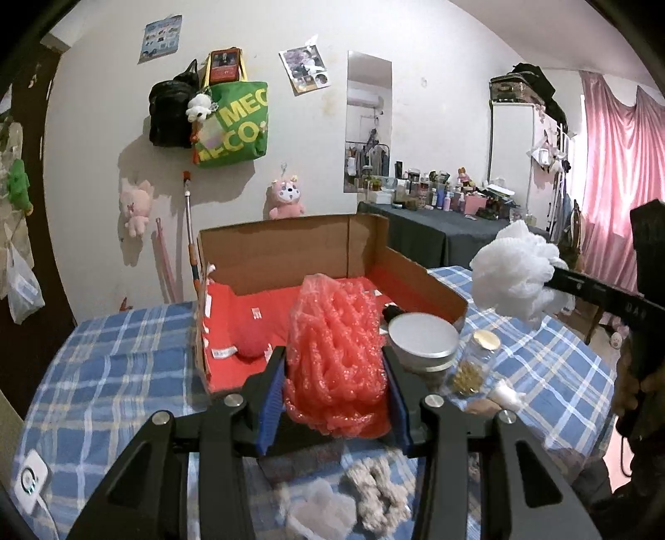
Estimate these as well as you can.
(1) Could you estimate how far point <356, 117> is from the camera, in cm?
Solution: 116.8
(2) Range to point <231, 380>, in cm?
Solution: 26.5
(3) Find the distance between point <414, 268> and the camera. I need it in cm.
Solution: 43.8
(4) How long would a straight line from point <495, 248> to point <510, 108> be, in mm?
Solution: 2157
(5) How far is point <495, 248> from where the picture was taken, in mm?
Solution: 170
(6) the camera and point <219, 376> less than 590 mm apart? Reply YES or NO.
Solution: YES
